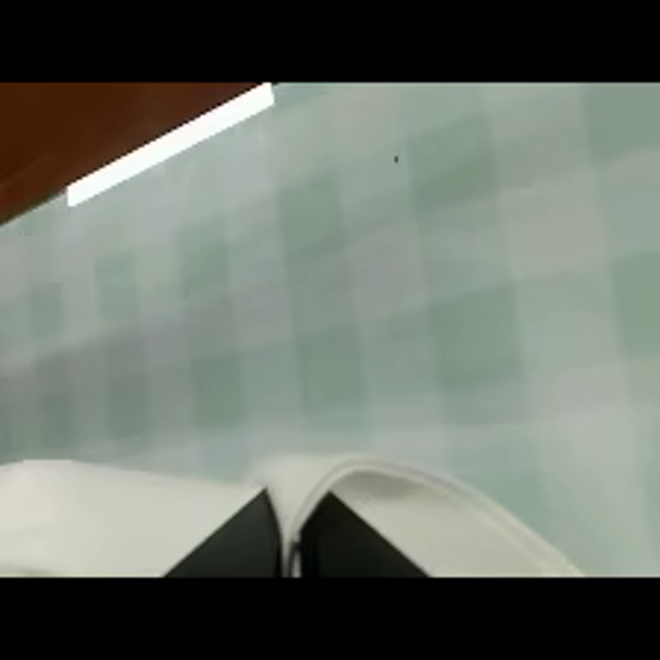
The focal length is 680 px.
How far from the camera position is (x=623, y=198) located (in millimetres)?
263

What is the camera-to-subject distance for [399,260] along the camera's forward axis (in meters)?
0.320

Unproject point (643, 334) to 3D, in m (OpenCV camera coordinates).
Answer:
(0.137, -0.012, 0.259)

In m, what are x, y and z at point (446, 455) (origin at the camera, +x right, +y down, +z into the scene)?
(0.073, 0.040, 0.307)

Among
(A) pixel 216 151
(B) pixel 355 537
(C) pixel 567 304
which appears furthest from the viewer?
(A) pixel 216 151

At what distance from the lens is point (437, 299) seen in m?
0.309

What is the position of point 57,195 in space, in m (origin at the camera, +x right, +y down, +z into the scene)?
(-0.162, -0.121, 0.477)

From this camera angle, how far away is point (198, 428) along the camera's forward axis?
397 mm

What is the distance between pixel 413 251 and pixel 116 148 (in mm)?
229

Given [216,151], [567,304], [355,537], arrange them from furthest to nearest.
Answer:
[216,151], [567,304], [355,537]

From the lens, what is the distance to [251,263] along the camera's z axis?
37.3 centimetres

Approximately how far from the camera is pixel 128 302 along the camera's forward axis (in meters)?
0.432

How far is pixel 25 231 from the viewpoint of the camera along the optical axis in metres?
0.500

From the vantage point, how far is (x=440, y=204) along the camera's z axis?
30.8 cm

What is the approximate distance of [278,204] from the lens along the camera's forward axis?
14.25 inches

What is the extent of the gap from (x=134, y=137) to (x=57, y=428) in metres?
0.206

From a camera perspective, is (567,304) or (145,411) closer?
(567,304)

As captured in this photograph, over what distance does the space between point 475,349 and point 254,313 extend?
0.127 m

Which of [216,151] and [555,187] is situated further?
[216,151]

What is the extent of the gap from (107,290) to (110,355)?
0.043 metres

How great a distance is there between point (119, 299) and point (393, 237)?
197 millimetres

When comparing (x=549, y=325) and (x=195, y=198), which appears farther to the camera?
(x=195, y=198)

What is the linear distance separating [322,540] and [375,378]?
0.597ft
